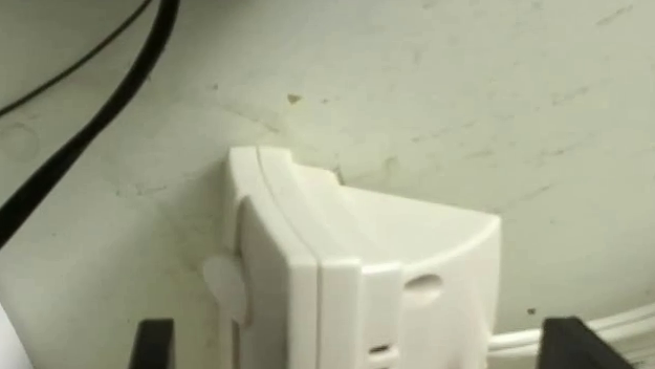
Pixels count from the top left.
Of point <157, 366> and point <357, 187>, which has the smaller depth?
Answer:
Point <157, 366>.
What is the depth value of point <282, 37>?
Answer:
19.0 centimeters.
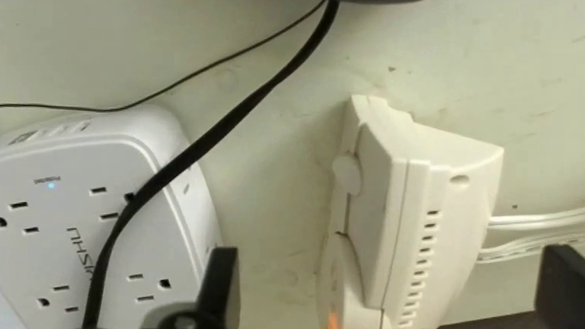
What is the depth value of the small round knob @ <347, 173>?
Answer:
22.3 centimeters.
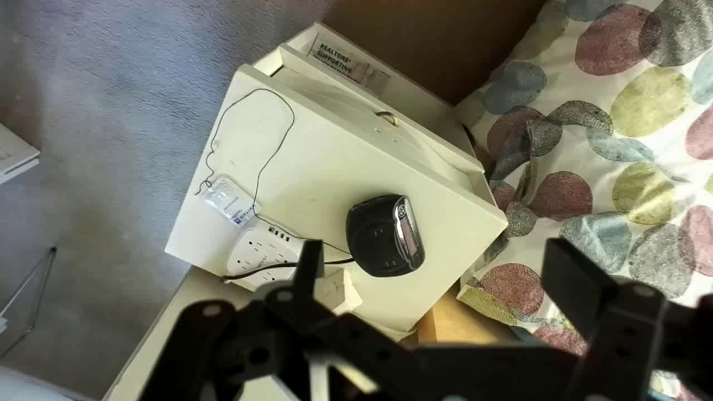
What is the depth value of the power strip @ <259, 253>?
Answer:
64.4 centimeters.
